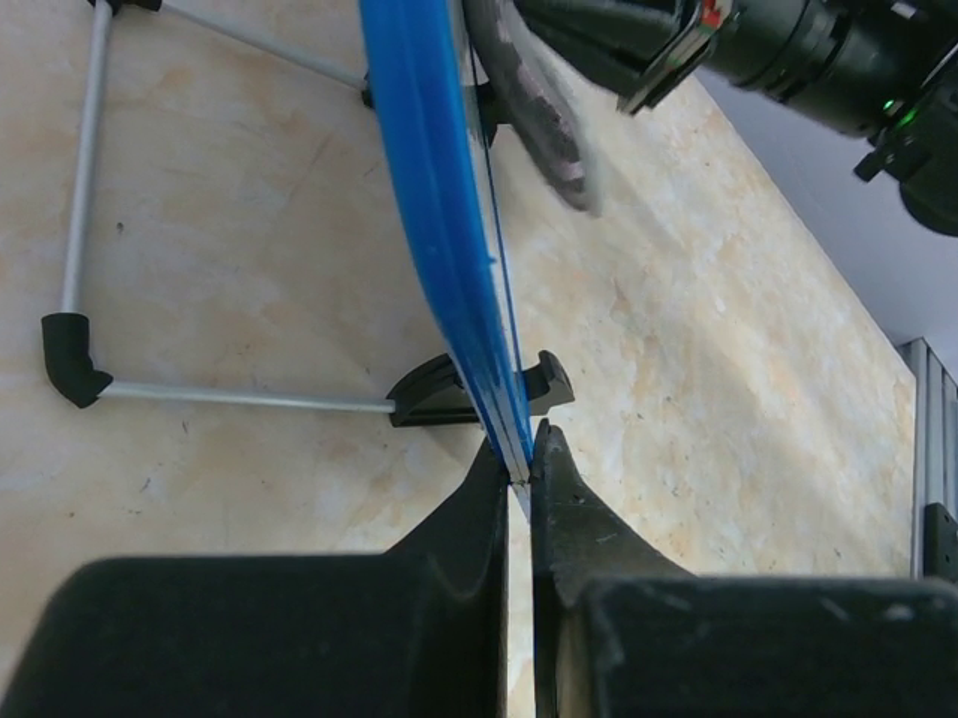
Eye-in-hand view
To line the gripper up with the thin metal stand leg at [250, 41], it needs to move 11.0 cm left.
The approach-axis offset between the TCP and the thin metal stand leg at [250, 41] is 18.2 cm.
